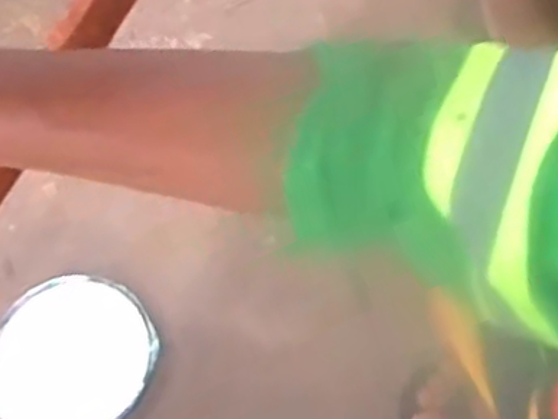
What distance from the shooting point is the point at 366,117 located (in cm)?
32.5

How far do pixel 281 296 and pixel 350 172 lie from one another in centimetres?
70.0

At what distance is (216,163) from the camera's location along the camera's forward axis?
0.365m

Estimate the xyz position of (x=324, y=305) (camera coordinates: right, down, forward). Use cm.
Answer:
(5.2, 10.6, 100.6)

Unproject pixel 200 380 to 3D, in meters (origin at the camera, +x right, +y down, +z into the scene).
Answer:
(-0.082, 0.181, 0.987)

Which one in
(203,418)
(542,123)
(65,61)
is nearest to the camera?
(542,123)

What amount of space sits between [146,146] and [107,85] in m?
0.029

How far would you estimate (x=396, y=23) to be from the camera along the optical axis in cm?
110.9

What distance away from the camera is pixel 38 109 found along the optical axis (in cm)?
33.8

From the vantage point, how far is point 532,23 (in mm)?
934

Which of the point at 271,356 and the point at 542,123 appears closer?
the point at 542,123

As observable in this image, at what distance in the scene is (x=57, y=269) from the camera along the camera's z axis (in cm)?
103.3

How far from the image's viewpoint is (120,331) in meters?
0.970

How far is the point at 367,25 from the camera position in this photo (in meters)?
1.110

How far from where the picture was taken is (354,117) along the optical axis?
12.80 inches

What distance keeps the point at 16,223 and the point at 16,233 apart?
1.2 cm

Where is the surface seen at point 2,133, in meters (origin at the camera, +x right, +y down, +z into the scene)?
(-0.103, -0.029, 0.342)

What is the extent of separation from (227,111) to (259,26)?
0.783m

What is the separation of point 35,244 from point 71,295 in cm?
8.2

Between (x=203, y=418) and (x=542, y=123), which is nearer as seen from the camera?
(x=542, y=123)

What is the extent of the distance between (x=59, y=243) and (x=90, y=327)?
4.62 inches

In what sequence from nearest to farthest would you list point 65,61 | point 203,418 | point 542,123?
point 542,123 < point 65,61 < point 203,418
